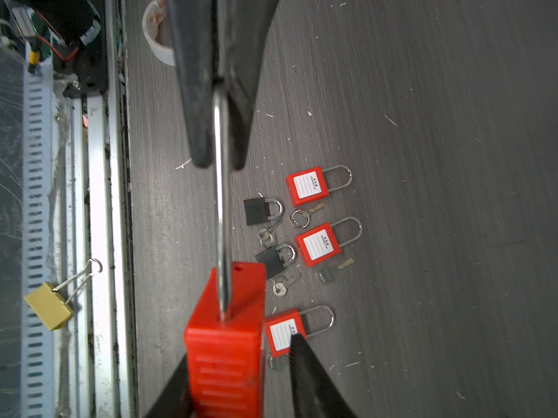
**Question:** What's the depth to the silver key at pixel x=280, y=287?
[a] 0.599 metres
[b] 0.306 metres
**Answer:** [b] 0.306 metres

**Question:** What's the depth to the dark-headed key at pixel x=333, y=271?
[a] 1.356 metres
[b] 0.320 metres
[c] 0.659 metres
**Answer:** [b] 0.320 metres

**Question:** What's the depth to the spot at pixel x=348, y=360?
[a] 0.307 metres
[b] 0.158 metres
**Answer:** [a] 0.307 metres

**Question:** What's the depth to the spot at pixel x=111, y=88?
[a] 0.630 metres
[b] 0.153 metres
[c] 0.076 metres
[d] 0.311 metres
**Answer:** [d] 0.311 metres

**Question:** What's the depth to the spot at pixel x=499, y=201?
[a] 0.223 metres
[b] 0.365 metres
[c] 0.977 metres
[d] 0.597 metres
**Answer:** [b] 0.365 metres

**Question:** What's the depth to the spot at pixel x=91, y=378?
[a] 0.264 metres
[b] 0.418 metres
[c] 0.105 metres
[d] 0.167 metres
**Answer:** [a] 0.264 metres

